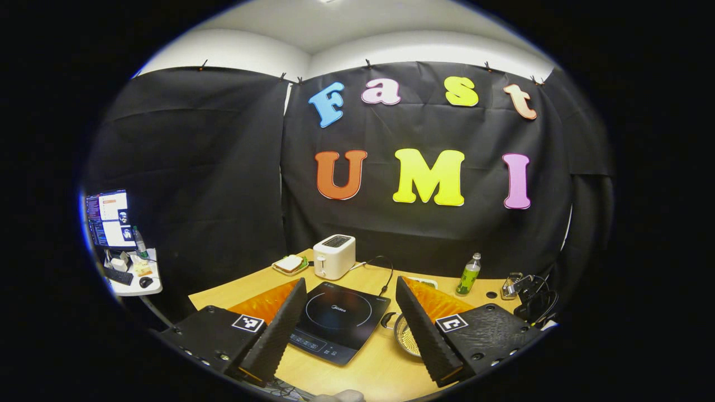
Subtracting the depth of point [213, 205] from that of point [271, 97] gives 170 millimeters.
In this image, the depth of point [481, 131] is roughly 651 millimeters.
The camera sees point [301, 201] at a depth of 1029 millimeters.
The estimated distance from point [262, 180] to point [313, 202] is 349 millimeters.
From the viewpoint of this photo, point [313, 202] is 1001 millimeters away.
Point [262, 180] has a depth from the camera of 952 millimeters.
